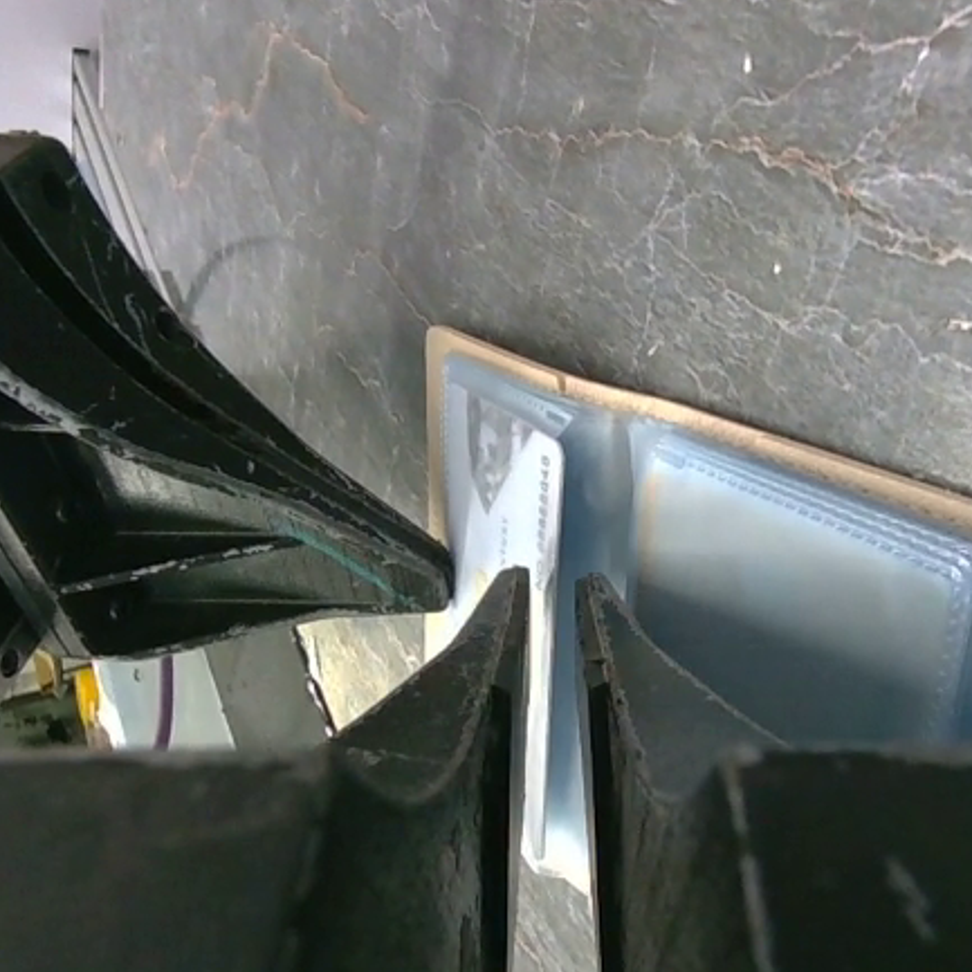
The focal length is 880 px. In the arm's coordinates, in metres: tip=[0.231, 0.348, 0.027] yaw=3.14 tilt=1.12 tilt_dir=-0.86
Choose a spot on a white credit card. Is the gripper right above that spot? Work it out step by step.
White credit card: at (503, 461)
Where the gripper would land: (626, 574)
Error right in the image ~ -0.023 m
Error up in the image ~ 0.020 m
Image right, in the arm's axes = (cos(yaw), sin(yaw)) = (cos(3.14), sin(3.14)) = (-1.000, 0.002)
Image up, in the arm's axes = (-sin(yaw), cos(yaw)) = (-0.002, -1.000)
Move = error right * image right + error up * image up = -0.023 * (-1.000, 0.002) + 0.020 * (-0.002, -1.000) = (0.023, -0.020) m
Target = tip + move = (0.231, 0.348) + (0.023, -0.020) = (0.254, 0.328) m
Distance to move = sqrt(0.023**2 + (-0.020)**2) = 0.030 m
Lined up (within 0.02 m)? 0.030 >= 0.02, so no
